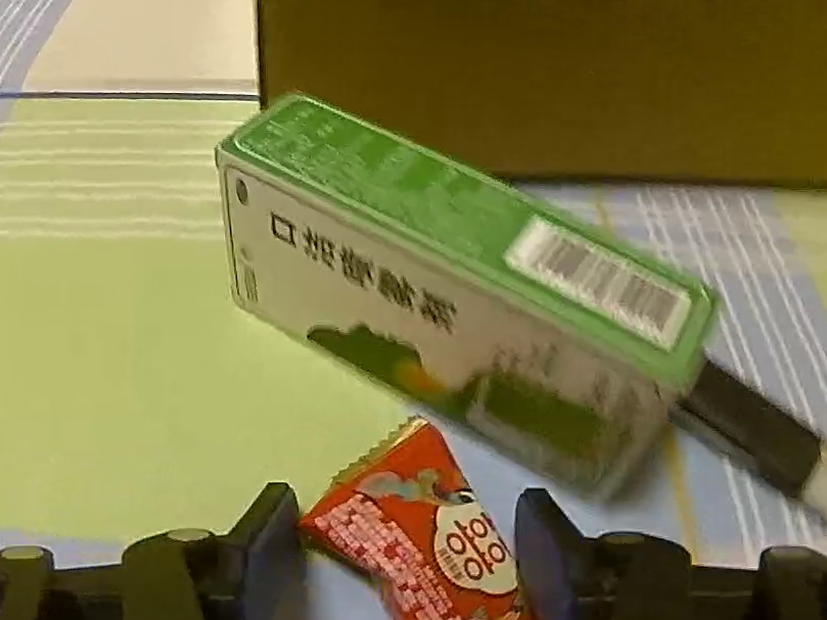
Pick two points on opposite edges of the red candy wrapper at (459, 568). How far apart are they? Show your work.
Real size ≈ 2.7 cm
Opposite edges: (391, 618), (502, 539)
Size in pixels = √((502 − 391)² + (618 − 539)²) = 136 px
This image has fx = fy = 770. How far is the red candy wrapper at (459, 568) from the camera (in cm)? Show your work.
Depth = focal length × real size ÷ size in pixels = 770 × 2.7 ÷ 136 = 15.3 cm
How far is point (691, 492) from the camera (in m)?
0.186
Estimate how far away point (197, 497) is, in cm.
17.3
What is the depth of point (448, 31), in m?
0.199
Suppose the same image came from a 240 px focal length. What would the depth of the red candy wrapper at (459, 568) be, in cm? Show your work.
Depth = focal length × real size ÷ size in pixels = 240 × 2.7 ÷ 136 = 4.8 cm
